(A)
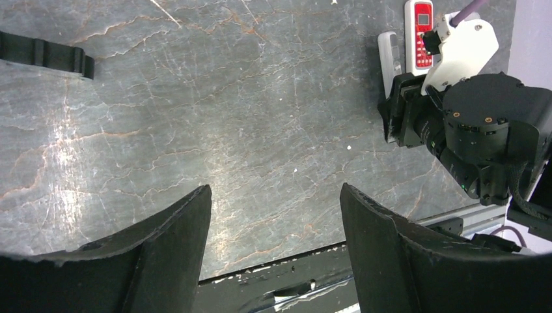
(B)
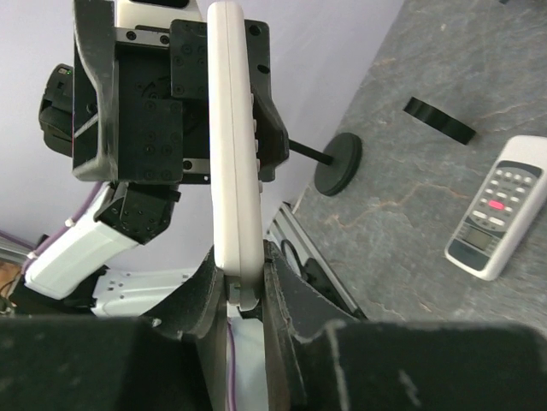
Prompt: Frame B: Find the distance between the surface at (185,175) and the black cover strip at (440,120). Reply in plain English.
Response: The real-world distance between the surface at (185,175) and the black cover strip at (440,120) is approximately 29.3 cm.

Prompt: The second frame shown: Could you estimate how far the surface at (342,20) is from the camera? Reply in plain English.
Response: The estimated depth of the surface at (342,20) from the camera is 68.8 cm.

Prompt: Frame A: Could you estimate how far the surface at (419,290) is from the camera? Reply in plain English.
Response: The surface at (419,290) has a depth from the camera of 6.7 cm.

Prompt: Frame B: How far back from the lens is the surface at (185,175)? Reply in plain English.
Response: The depth at the surface at (185,175) is 22.6 cm.

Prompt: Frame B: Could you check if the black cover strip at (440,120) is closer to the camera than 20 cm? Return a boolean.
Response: false

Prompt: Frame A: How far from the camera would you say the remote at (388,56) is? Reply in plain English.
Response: The remote at (388,56) lies at roughly 42.8 cm from the camera.

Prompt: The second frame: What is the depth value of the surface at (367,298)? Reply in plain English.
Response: From the lens, the surface at (367,298) is about 47.7 cm away.

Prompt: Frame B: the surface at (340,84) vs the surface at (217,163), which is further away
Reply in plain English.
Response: Of the surface at (340,84) and the surface at (217,163), the one farther from the camera is the surface at (340,84).

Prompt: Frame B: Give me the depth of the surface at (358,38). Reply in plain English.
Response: The range from the camera to the surface at (358,38) is 70.5 cm.

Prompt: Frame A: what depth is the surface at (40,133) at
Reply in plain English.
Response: Looking through the camera, the surface at (40,133) is about 24.7 cm away.

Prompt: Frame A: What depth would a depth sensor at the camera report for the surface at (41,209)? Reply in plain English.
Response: In camera coordinates, the surface at (41,209) has a depth of 25.5 cm.

